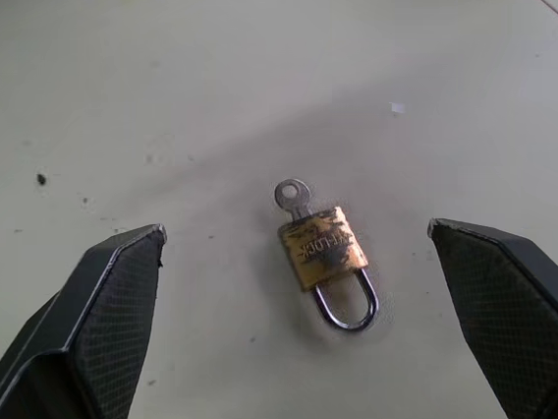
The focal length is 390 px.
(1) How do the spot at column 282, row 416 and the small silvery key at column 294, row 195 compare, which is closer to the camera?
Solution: the spot at column 282, row 416
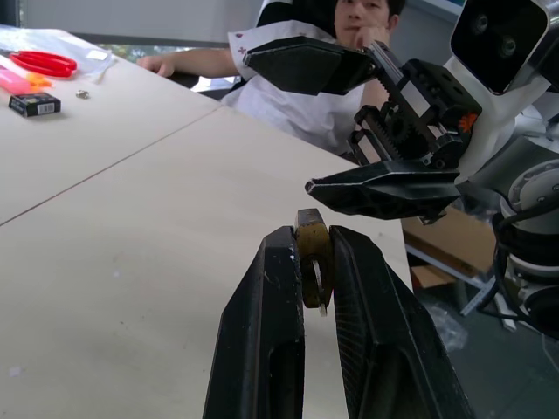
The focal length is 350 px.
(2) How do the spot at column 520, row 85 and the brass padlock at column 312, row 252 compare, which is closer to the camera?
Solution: the brass padlock at column 312, row 252
